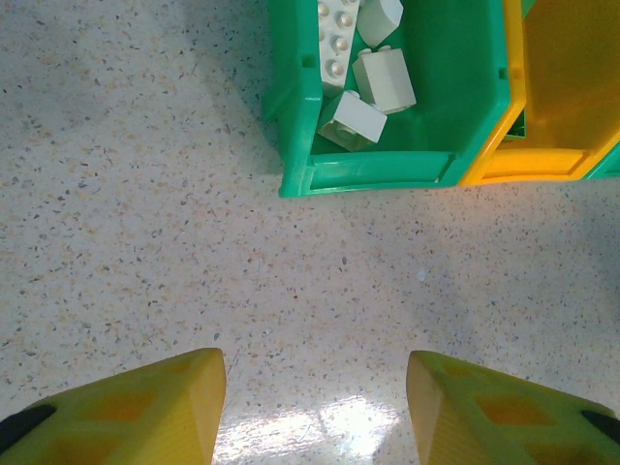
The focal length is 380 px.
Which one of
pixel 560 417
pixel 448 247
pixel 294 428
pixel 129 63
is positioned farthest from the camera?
pixel 448 247

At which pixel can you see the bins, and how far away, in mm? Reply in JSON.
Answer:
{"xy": [368, 174], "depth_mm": 218}

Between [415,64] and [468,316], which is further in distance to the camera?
[468,316]

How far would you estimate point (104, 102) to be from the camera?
0.681 feet

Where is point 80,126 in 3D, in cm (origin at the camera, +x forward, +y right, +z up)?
(20.4, -12.5, 5.8)

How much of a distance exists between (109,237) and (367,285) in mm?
164

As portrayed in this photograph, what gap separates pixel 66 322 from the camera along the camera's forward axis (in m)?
0.20

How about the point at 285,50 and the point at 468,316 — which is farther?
the point at 468,316

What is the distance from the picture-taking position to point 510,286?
307 millimetres

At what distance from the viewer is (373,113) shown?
227 mm

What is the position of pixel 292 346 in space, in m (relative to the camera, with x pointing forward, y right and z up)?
(0.243, -0.012, -0.074)

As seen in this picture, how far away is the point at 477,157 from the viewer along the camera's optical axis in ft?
0.75

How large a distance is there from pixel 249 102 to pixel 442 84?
12.2 centimetres

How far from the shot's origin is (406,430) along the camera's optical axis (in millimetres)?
271

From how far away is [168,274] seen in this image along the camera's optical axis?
0.22 metres

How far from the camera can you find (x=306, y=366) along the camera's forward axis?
0.807 feet
